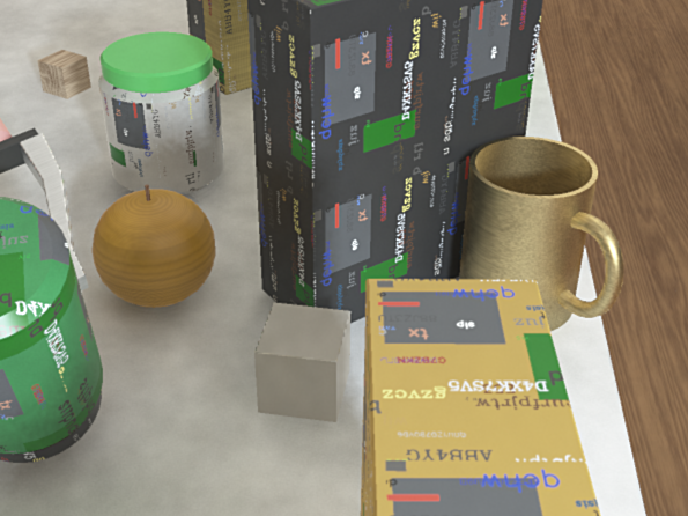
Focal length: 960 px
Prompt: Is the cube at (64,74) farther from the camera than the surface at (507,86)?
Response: yep

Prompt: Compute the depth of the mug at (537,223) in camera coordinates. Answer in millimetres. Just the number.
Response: 545

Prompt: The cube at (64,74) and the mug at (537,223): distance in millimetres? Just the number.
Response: 486

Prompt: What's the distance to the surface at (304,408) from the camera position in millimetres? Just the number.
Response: 526

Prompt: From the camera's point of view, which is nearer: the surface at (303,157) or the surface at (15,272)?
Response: surface at (15,272)

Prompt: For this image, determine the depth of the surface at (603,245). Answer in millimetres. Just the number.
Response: 536

